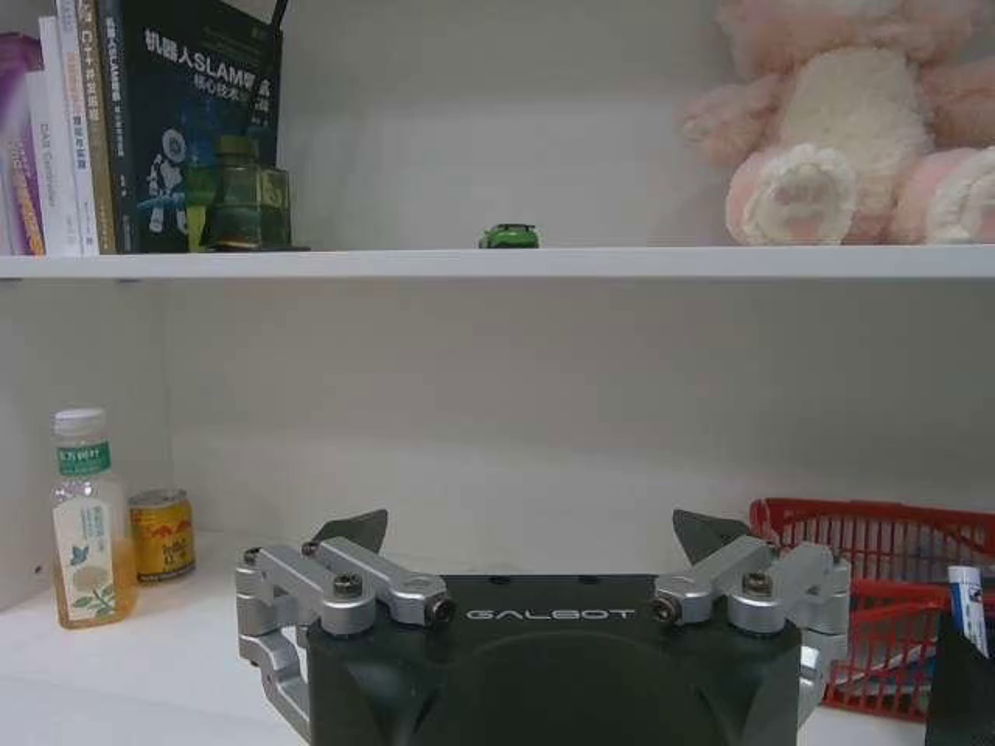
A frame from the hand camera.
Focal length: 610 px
Checking the can @ (160, 512) against the tiny green toy car @ (502, 237), the farther from the camera turns out to be the can.
At full length, the bottle @ (95, 552) measures close to 20.7 cm.
